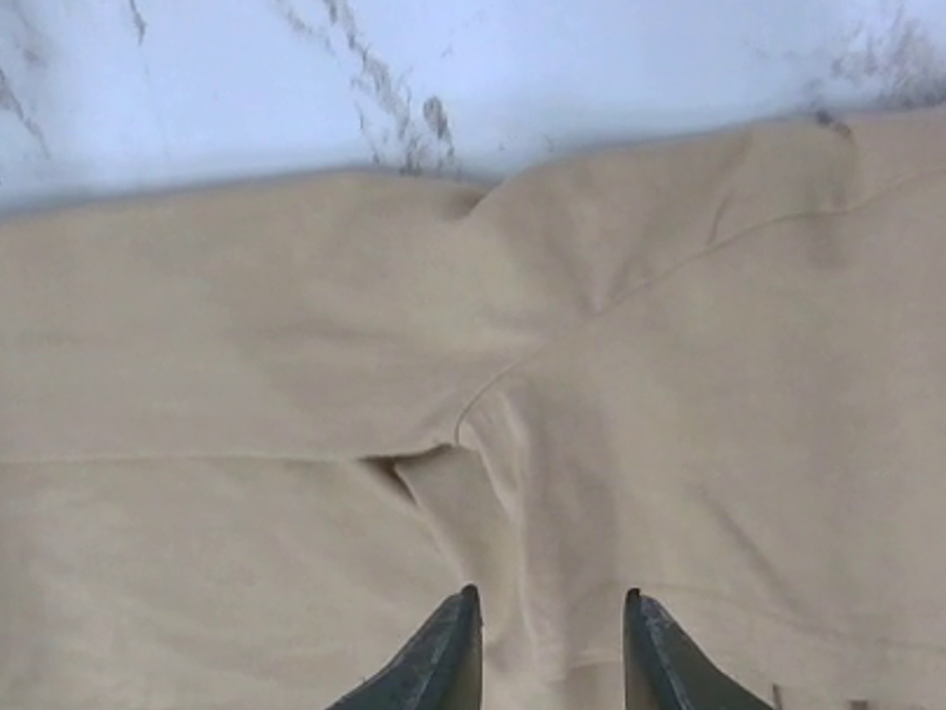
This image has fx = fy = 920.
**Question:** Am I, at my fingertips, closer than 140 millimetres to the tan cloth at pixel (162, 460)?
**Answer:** No

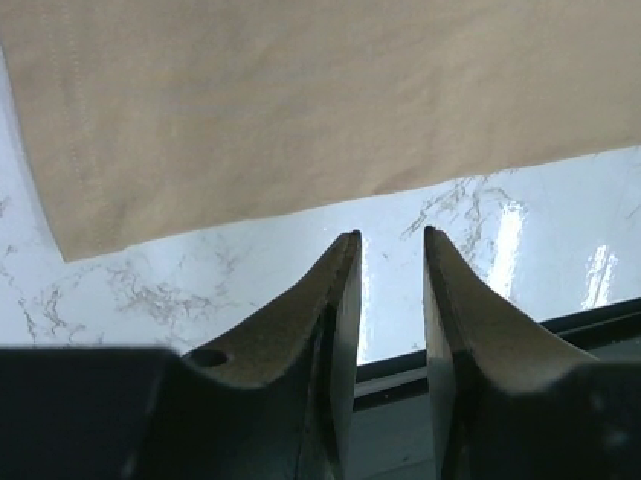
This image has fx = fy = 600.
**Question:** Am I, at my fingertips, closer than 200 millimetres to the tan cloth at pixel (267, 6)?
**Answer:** Yes

